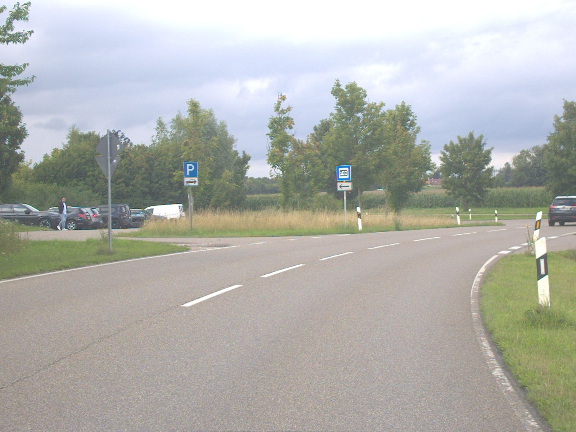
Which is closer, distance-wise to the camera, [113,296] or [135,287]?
[113,296]

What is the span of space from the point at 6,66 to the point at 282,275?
778 centimetres

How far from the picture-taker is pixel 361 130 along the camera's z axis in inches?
2507

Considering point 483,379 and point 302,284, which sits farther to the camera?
point 302,284

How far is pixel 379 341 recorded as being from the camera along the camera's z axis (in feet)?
42.5

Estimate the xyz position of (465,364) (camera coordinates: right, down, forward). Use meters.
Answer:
(1.61, 1.34, 11.25)

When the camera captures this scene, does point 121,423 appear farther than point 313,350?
No

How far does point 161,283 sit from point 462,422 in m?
12.1

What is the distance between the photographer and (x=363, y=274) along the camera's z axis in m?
23.4

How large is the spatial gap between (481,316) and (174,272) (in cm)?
860

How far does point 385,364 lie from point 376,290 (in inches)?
326

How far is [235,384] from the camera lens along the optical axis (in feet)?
32.3

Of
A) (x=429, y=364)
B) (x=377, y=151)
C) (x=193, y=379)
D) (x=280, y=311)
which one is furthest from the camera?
(x=377, y=151)

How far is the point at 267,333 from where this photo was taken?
13487 millimetres

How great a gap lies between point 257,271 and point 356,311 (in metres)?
7.70

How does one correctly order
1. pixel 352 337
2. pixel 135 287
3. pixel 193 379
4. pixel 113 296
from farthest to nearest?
1. pixel 135 287
2. pixel 113 296
3. pixel 352 337
4. pixel 193 379

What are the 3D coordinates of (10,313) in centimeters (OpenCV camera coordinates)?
(-342, 119, 1514)

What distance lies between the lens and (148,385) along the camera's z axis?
9837 mm

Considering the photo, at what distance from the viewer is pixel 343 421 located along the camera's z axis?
8.42m

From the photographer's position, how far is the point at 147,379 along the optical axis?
10009mm

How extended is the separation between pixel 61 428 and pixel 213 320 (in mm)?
6929

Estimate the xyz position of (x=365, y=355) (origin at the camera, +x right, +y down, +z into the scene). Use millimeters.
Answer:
(739, 1324, 11826)

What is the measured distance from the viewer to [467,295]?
19.2 meters
